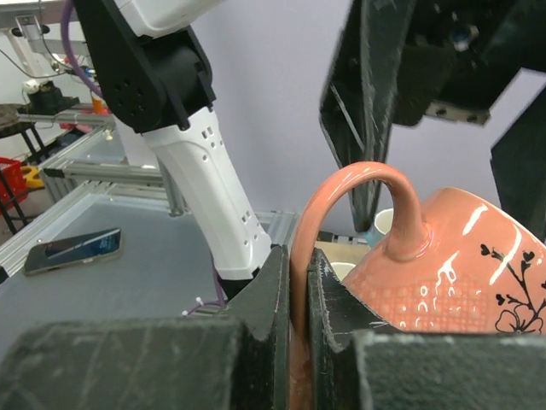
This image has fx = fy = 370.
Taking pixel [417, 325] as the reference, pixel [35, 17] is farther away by 85.5 centimeters.
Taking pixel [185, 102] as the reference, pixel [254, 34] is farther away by 23.5 centimeters.
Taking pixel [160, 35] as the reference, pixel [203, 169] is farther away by 6.8 centimeters.
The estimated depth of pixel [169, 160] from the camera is 38.6 centimeters.
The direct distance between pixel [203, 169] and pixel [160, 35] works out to 12.7 centimeters.
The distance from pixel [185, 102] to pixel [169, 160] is 6.1 centimeters.
